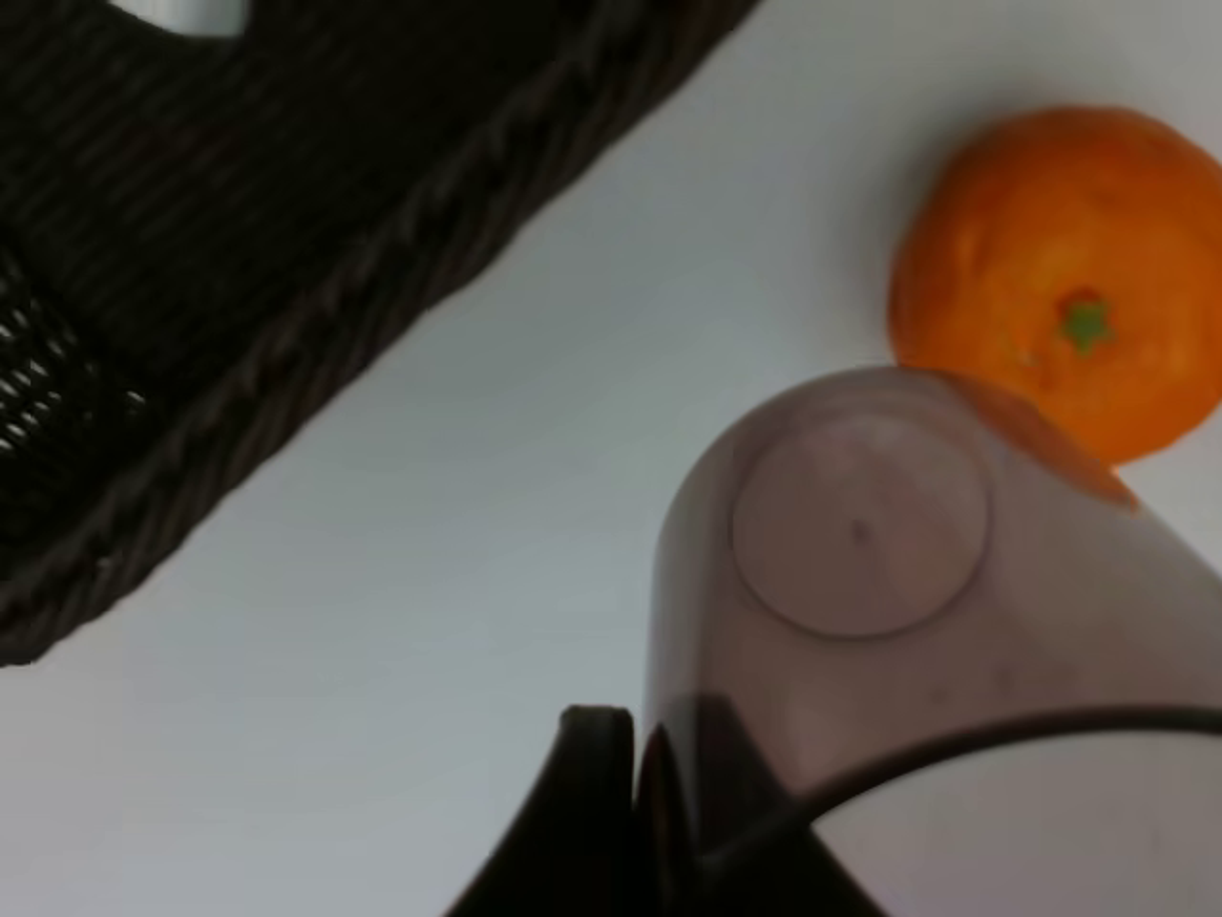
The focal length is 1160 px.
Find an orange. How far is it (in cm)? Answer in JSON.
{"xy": [1058, 277], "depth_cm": 22.3}
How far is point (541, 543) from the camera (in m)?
0.306
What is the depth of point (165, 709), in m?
0.338
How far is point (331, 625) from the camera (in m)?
0.322
